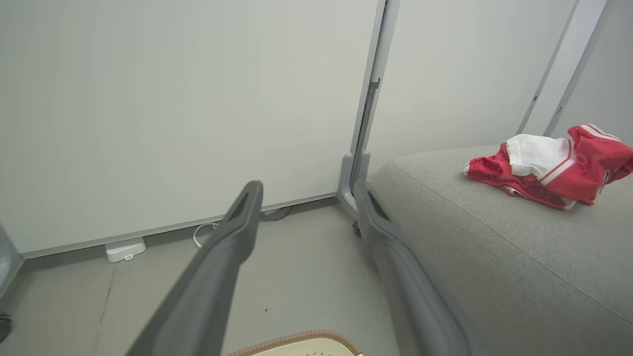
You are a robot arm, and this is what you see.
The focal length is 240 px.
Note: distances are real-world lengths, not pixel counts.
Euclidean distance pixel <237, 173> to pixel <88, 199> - 34.8 centimeters
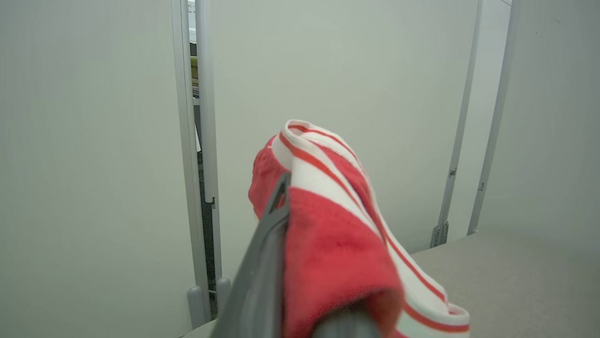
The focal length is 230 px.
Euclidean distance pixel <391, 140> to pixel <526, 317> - 56.3 centimeters
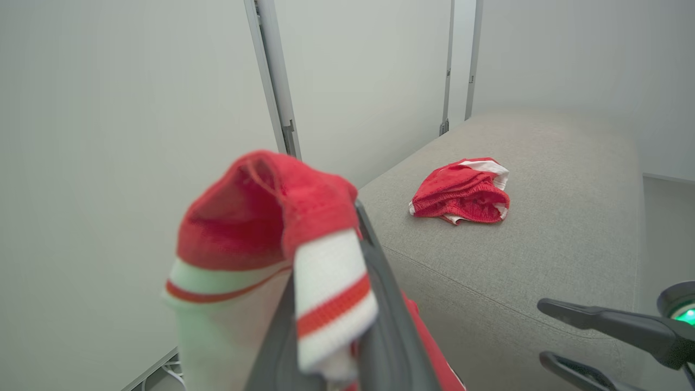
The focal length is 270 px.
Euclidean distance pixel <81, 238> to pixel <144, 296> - 17.9 centimeters
